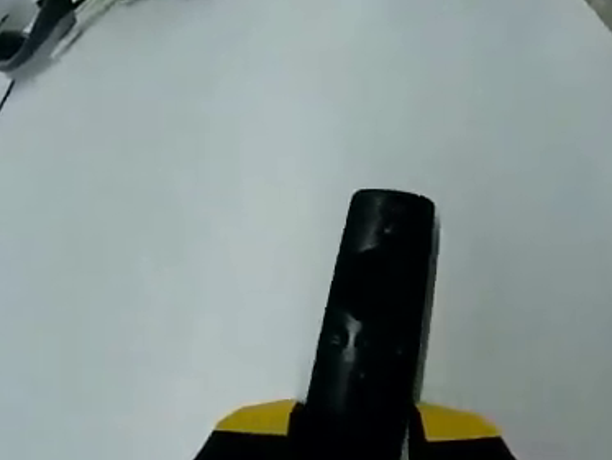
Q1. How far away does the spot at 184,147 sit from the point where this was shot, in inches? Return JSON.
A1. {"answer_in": 7.8}

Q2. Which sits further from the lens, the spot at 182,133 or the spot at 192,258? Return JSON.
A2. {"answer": "spot at 182,133"}

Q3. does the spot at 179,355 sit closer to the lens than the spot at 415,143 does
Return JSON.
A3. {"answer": true}

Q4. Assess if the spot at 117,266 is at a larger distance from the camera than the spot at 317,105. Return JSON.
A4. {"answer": false}

